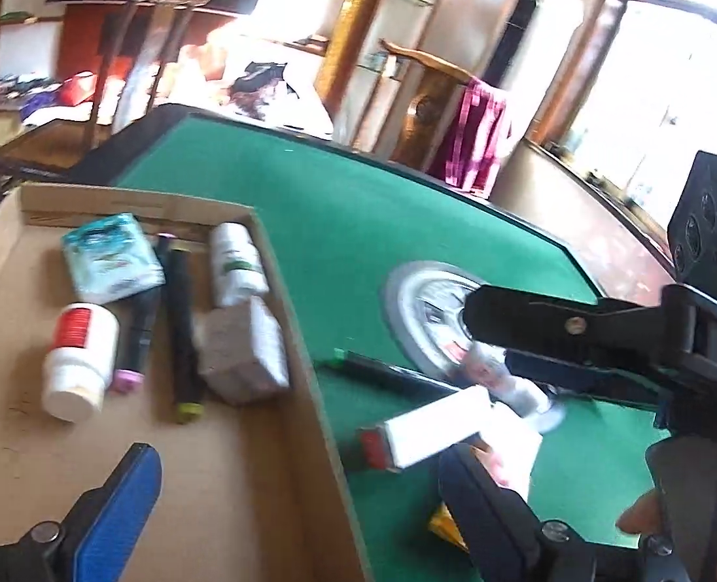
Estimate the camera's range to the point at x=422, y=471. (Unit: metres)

0.239 m or so.

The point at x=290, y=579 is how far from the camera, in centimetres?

15.2 cm from the camera.

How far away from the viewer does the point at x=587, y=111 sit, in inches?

It's roughly 70.9 in from the lens.

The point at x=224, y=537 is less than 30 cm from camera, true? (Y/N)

Y

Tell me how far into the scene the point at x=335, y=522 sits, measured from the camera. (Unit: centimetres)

Looks like 16.2 cm.

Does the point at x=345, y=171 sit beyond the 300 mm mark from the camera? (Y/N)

Y

